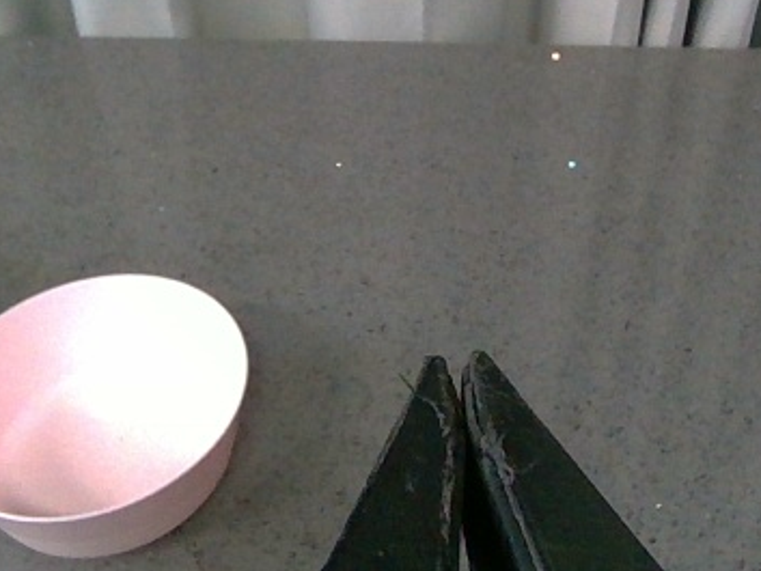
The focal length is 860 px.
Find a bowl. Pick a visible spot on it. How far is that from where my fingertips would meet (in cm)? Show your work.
Where the fingertips would meet: pixel (456, 379), depth ≈ 10.0 cm
Bowl: pixel (82, 414), depth ≈ 36.6 cm
Forward = object depth - fingertip depth = 36.6 - 10.0 = 26.6 cm
Right of the fingertips ≈ -13.9 cm
Down from the fingertips ≈ 7.5 cm
Distance = √(forward² + right² + down²) = √(26.6² + (-13.9)² + 7.5²) = 30.9 cm
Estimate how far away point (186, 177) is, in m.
0.521
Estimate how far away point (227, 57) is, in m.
0.660
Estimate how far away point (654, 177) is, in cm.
52.2
